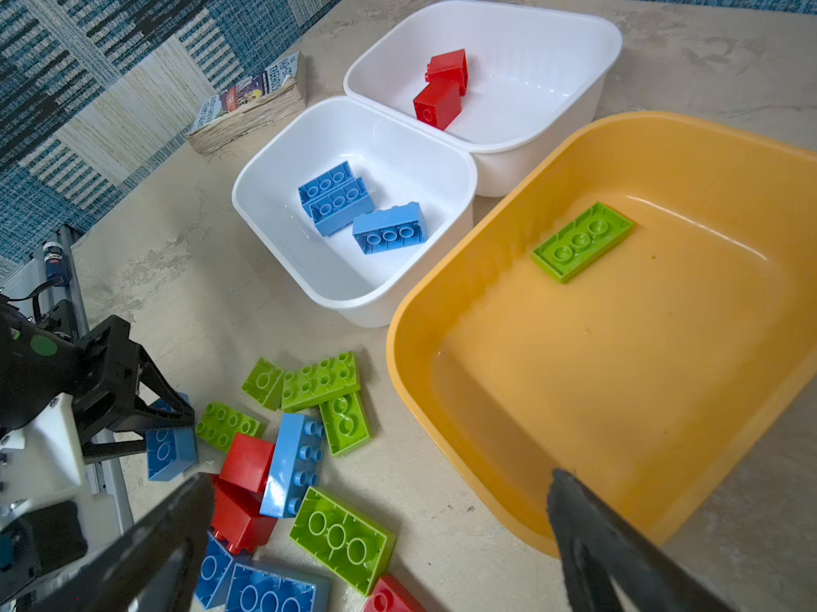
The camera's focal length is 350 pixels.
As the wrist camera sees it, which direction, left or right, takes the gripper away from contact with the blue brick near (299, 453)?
Right
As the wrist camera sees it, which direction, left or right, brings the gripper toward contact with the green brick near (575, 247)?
Right
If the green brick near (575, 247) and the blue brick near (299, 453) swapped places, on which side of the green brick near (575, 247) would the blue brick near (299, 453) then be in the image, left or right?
Right
